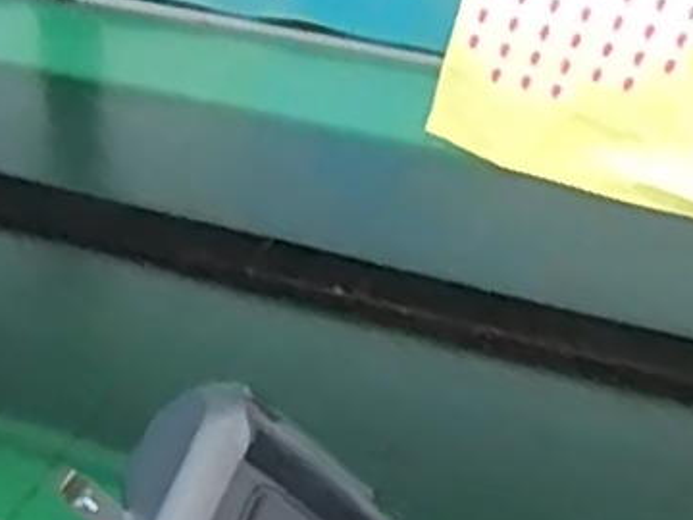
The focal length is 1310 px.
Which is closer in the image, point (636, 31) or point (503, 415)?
point (636, 31)

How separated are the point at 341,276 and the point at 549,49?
45.6 cm

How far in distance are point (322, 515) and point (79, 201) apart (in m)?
0.55

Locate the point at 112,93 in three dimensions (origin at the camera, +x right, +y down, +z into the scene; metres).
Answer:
(-0.209, -0.149, 1.169)

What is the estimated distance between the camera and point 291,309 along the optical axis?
73.9cm

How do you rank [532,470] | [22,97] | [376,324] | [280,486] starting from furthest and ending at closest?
1. [22,97]
2. [376,324]
3. [532,470]
4. [280,486]

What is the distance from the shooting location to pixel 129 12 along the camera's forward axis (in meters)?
1.11

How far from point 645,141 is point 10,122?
3.109 feet

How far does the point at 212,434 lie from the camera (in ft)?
1.14

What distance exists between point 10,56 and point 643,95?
0.92 metres

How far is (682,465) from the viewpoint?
0.67 meters

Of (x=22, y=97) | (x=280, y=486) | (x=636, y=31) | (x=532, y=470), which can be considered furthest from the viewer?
(x=22, y=97)

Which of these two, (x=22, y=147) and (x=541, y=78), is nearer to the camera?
(x=541, y=78)

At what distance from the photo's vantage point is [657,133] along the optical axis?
326 millimetres

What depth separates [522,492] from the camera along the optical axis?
25.91 inches

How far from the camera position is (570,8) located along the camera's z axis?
1.021 ft

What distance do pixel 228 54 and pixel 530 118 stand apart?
0.82 meters

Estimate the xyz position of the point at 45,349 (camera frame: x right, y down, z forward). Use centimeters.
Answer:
(-16.1, 4.8, 69.2)

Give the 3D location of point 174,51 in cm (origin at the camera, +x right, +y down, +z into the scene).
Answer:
(-15.0, -18.1, 113.9)

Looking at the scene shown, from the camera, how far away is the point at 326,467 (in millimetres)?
365

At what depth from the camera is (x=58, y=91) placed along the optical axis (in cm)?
116.8

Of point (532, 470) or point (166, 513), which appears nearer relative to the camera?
point (166, 513)

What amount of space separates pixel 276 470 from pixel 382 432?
31.9 cm
